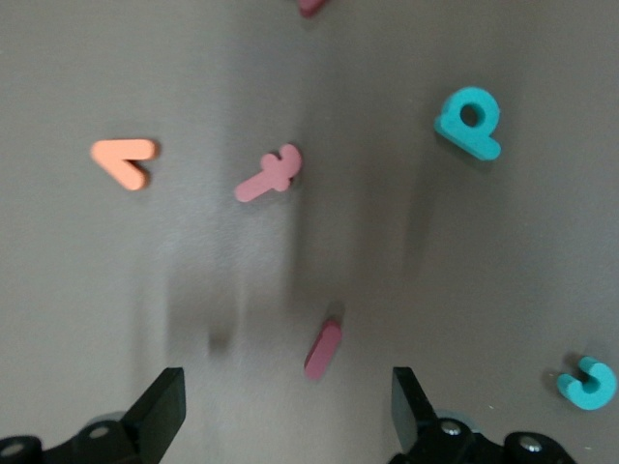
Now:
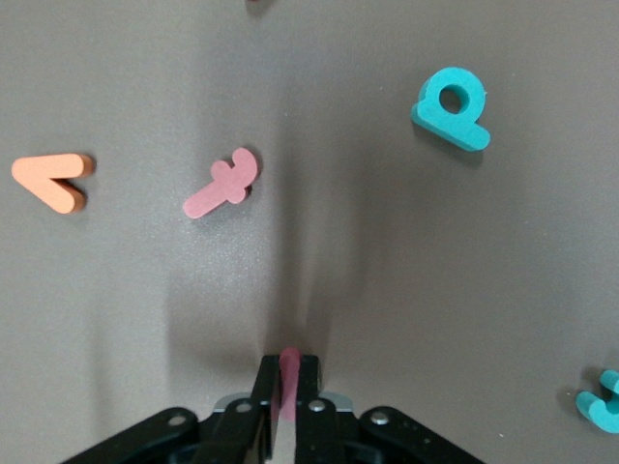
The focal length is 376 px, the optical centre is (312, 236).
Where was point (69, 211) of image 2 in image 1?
[136, 188]
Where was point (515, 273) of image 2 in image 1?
[513, 267]
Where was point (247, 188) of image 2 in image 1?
[290, 179]
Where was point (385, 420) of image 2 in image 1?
on the gripper
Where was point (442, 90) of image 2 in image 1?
[463, 106]
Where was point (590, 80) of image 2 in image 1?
[589, 106]
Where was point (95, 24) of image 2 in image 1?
[169, 29]
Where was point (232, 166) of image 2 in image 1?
[279, 159]
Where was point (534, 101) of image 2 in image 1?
[540, 120]
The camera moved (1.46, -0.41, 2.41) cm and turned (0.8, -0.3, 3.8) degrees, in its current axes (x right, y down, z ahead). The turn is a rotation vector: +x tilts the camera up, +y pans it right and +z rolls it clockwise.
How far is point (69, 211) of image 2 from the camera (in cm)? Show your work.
Match in image 1: (136, 188)
Lens distortion: small
Corrected for the turn = (136, 188) rotated by (-0.8, 0.3, -3.8) degrees = (136, 205)
Parallax in x = 136 - 69 = 67 px
Pixels from centre = 136 - 312 = -176 px
Depth = (focal length * move right - pixels from centre * move ahead) / parallax = (376 * 1.46 - (-176) * 2.41) / 67 = (548.96 - (-424.16)) / 67 = 973.12 / 67 = 14.5 cm
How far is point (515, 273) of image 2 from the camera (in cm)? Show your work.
Match in image 1: (513, 267)
Lens distortion: small
Corrected for the turn = (513, 267) rotated by (-0.8, 0.3, -3.8) degrees = (518, 259)
Parallax in y = 259 - 273 = -14 px
Pixels from centre = 259 - 236 = 23 px
Depth = (focal length * move down - pixels from centre * move ahead) / parallax = (376 * (-0.41) - 23 * 2.41) / (-14) = (-154.16 - 55.43) / (-14) = -209.59 / (-14) = 15.0 cm
